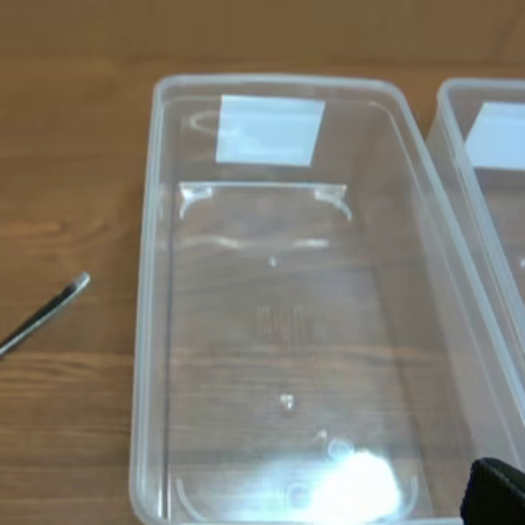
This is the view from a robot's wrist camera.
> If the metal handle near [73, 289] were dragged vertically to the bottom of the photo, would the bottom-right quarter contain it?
no
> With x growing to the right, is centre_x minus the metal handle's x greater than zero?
yes
